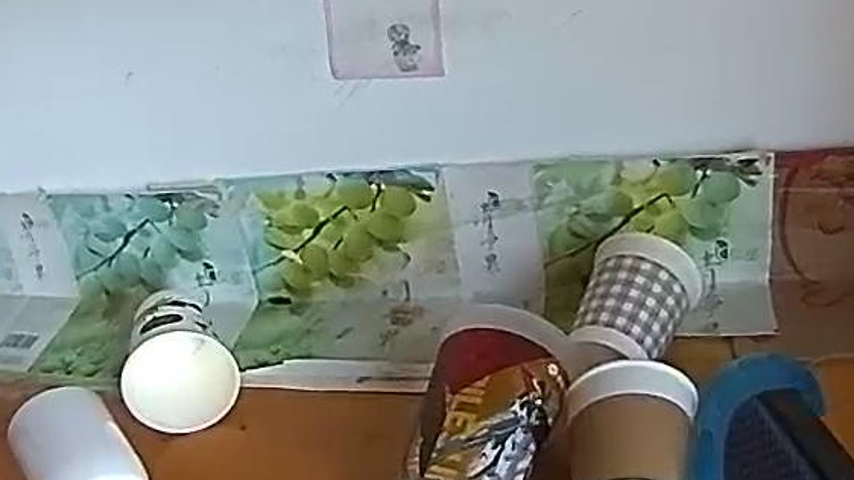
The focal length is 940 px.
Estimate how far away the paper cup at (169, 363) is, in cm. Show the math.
Actual size ≈ 7.2 cm
Opposite edges: (127, 352), (240, 383)
Size in pixels = √((240 - 127)² + (383 - 352)²) = 117 px
Distance = focal length · actual size / size in pixels = 940 · 7.2 / 117 = 57.8 cm
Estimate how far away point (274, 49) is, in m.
0.605
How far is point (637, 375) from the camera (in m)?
0.444
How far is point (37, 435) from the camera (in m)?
0.506
